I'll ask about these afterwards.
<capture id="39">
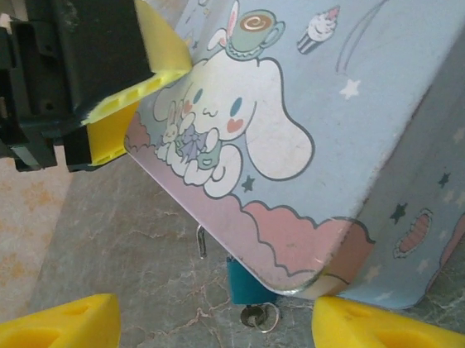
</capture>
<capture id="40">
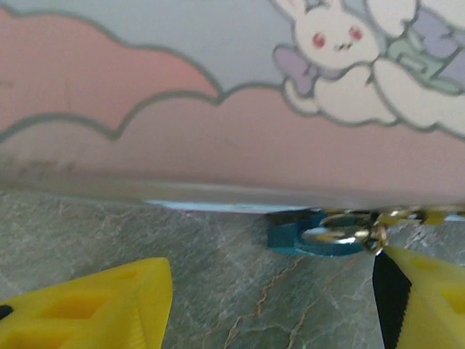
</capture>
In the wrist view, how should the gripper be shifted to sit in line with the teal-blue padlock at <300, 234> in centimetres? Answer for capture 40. right by 0.8 cm, up by 0.4 cm
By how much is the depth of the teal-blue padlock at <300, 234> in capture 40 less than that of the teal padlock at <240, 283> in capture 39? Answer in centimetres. 6.8 cm
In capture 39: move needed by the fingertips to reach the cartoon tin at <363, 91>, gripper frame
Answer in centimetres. right by 3.8 cm, up by 5.8 cm, forward by 1.9 cm
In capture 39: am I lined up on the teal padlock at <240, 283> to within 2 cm nope
